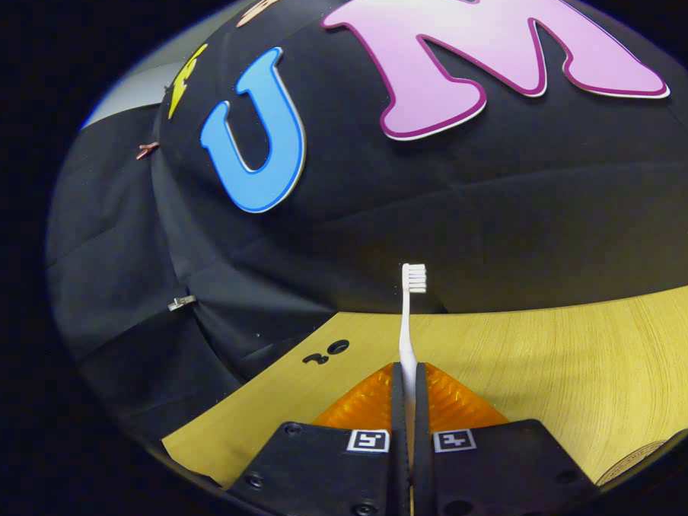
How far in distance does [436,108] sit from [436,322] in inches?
15.77

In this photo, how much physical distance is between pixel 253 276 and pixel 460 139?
0.634m

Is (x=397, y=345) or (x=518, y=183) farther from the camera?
(x=397, y=345)

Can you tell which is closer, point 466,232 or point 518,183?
point 518,183

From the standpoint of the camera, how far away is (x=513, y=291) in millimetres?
306

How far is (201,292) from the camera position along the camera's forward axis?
759mm

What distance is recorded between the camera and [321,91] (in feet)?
0.825

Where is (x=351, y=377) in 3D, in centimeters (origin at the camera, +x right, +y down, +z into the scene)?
(0.4, 22.9, 37.4)

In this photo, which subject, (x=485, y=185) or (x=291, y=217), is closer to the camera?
(x=485, y=185)

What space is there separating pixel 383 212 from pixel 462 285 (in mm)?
181

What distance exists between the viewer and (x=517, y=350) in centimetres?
25.2

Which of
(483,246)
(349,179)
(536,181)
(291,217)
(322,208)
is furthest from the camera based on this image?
(291,217)

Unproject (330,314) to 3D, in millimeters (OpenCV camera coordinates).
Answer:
(-40, 170, 640)

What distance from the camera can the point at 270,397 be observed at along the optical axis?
0.390m

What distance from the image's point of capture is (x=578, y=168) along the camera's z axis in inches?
5.97

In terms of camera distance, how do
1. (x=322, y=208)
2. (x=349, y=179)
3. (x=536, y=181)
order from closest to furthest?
(x=536, y=181) → (x=349, y=179) → (x=322, y=208)

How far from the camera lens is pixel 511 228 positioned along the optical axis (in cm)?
24.7

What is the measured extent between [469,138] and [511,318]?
1.048 ft

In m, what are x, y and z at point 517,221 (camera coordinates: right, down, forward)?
(0.204, -0.051, 0.237)

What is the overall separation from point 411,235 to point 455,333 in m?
0.205

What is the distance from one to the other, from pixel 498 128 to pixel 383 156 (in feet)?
0.470

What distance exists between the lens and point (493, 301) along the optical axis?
344 millimetres

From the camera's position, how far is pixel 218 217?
1.954 ft
